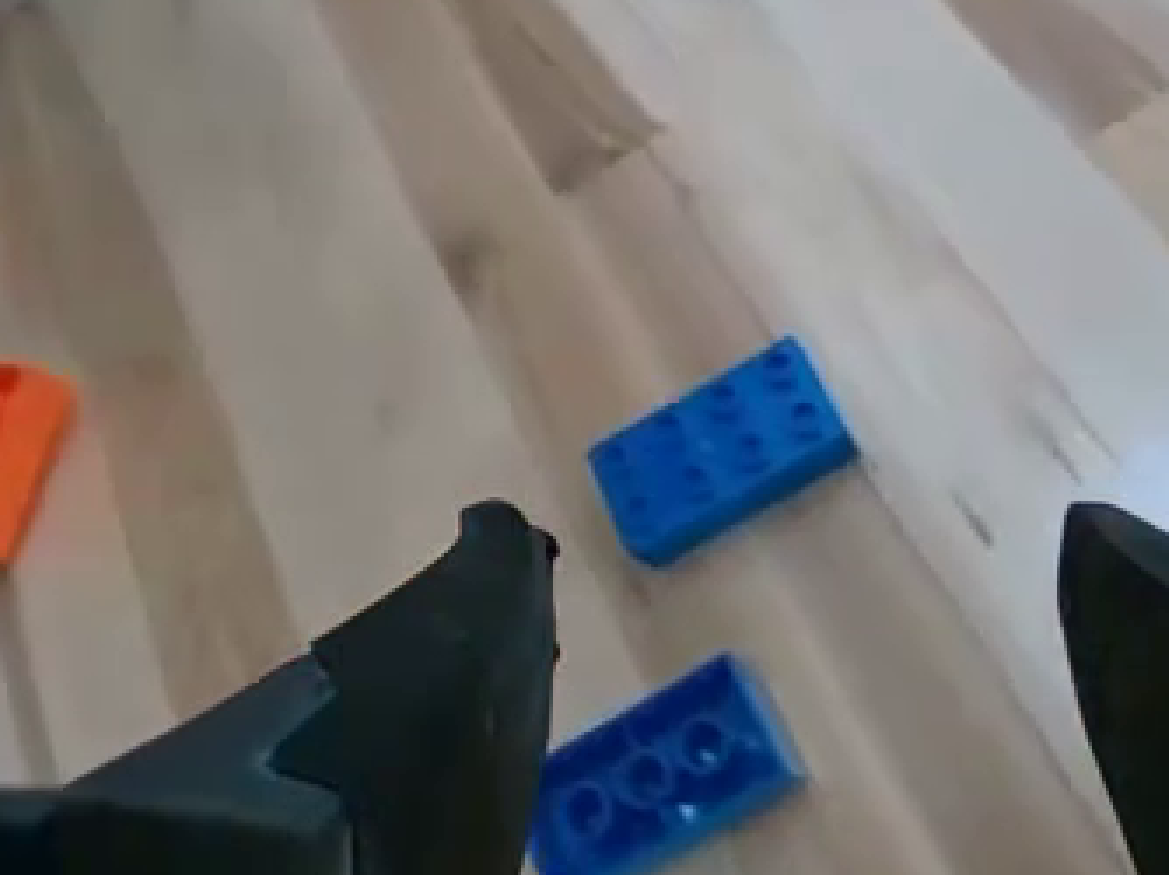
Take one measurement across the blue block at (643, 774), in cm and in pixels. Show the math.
Physical size ≈ 3.4 cm
Opposite edges: (613, 719), (685, 851)
Size in the image = √((685 - 613)² + (851 - 719)²) = 150 px
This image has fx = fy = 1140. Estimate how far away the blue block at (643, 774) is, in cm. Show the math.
Distance = focal length × physical size / size in the image = 1140 × 3.4 / 150 = 25.8 cm
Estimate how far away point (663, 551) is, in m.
0.295
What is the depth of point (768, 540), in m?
0.300
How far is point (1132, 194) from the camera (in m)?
0.302
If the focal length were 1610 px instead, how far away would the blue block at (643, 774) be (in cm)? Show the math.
Distance = focal length × physical size / size in the image = 1610 × 3.4 / 150 = 36.5 cm
